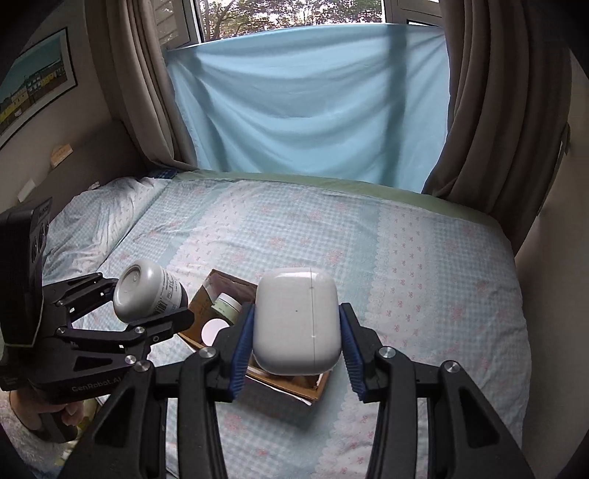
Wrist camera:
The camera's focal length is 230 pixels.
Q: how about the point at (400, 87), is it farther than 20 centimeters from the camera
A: yes
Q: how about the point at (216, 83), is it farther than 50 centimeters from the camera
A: yes
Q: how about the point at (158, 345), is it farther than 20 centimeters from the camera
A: yes
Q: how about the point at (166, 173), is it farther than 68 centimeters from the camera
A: yes
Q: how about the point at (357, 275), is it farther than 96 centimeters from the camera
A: no
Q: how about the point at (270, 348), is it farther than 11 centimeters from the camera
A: no
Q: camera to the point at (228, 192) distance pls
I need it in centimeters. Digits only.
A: 82.9
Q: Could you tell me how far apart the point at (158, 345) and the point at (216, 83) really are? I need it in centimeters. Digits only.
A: 112.1
